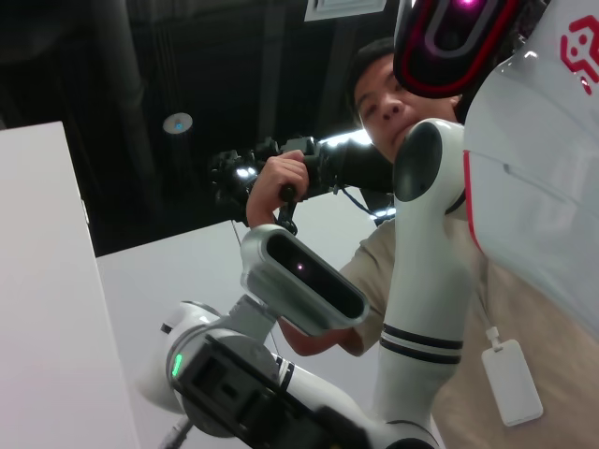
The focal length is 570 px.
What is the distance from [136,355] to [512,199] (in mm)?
1208

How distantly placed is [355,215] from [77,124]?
2.35 meters

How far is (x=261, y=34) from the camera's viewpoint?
3.46 m

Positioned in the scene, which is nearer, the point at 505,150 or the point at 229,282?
the point at 505,150

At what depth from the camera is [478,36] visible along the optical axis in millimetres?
293

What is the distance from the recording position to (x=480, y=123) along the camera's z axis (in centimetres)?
36.0

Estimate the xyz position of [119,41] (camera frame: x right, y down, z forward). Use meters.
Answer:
(-0.841, -0.899, 2.777)

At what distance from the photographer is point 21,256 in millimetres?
840

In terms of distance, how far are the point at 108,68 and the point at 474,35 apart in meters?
2.94

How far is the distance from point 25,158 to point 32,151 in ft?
0.06

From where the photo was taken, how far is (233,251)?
5.134 feet

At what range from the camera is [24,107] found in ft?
10.03

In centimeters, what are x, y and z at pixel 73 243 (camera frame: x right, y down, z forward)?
(-33.3, 2.5, 86.8)

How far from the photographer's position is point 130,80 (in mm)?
3063

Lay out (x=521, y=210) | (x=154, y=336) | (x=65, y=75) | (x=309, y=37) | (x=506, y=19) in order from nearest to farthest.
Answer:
1. (x=506, y=19)
2. (x=521, y=210)
3. (x=154, y=336)
4. (x=65, y=75)
5. (x=309, y=37)

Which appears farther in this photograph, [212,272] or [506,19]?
[212,272]

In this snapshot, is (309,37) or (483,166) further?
(309,37)

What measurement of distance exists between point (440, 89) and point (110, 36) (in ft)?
8.91

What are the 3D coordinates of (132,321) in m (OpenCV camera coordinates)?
(-0.405, 0.236, 1.439)

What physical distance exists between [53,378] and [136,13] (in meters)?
2.50

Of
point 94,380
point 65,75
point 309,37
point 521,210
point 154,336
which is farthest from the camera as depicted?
point 309,37

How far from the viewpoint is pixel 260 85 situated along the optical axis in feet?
13.14

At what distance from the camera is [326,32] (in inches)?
143.63
